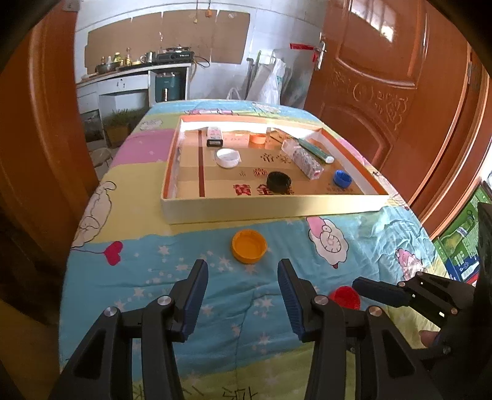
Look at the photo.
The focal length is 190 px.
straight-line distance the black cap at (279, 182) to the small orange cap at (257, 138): 0.119 m.
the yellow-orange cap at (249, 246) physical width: 0.031 m.
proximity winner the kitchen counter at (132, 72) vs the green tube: The green tube.
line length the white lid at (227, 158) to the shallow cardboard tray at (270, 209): 0.097 m.
